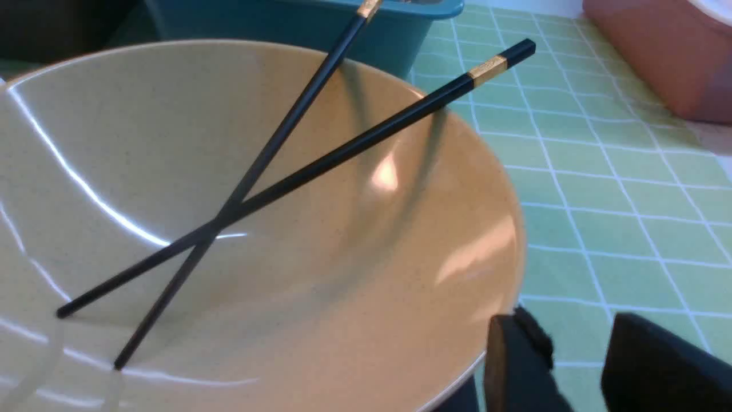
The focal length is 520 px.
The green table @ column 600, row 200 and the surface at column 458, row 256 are 177 millimetres apart.
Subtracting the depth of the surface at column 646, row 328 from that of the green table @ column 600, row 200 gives 229 millimetres.
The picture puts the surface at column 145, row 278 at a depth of 231 millimetres.
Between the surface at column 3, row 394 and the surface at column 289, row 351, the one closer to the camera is the surface at column 3, row 394.
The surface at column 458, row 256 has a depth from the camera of 207 millimetres.
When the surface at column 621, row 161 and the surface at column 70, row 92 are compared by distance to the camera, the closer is the surface at column 70, row 92.
